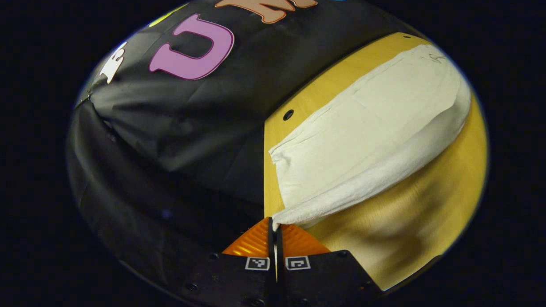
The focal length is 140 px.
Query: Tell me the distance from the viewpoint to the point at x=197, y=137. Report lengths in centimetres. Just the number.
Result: 49.6
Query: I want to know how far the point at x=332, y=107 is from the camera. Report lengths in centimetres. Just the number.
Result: 27.4
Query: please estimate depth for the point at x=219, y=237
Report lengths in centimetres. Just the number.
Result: 41.6
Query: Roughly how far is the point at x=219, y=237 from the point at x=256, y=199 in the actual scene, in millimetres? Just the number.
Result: 296
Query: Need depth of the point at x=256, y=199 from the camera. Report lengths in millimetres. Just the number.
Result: 670
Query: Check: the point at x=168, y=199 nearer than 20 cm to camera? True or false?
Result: False
